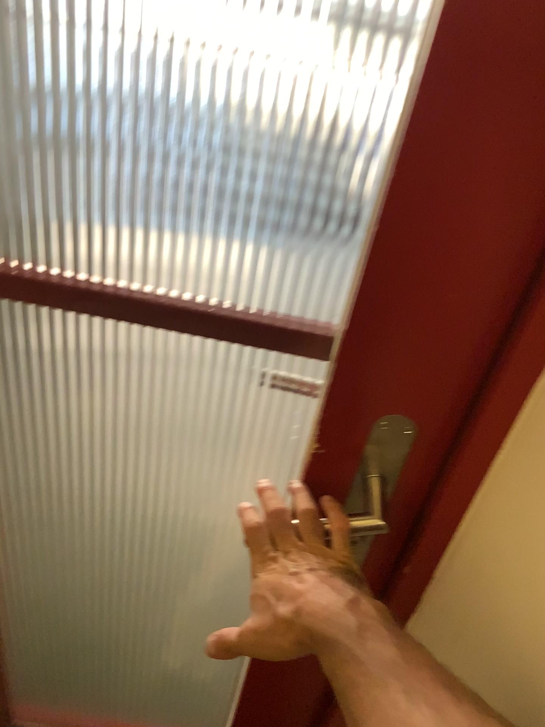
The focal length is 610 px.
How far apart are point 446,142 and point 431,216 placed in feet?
0.16

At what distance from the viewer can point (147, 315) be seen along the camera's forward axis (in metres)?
0.56

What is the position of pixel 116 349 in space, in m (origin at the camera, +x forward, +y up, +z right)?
(2.34, 0.05, -0.61)

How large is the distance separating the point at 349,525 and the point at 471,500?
107 millimetres

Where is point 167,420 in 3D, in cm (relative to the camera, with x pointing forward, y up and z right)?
(206, -20, -36)

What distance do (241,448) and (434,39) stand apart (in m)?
1.70

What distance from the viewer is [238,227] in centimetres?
125

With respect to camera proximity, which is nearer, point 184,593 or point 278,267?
point 278,267

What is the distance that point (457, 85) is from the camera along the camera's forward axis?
1.23 ft

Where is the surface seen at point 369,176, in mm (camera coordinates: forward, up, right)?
(1036, 316, 163)

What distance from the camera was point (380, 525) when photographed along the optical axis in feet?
1.76

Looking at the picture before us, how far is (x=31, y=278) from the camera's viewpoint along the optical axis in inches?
21.9

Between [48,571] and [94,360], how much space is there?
2.90 feet

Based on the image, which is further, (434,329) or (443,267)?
(434,329)

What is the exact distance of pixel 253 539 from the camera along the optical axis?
0.54 m

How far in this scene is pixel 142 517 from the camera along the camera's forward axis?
1.73 m

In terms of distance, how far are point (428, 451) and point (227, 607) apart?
797 millimetres

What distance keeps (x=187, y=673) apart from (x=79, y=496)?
0.61 meters

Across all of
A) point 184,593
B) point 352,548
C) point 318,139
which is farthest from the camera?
point 184,593

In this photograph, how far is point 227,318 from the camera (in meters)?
0.57

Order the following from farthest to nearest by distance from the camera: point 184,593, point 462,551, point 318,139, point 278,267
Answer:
point 184,593, point 278,267, point 318,139, point 462,551

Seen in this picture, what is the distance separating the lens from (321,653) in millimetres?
391

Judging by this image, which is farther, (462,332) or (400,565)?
(400,565)
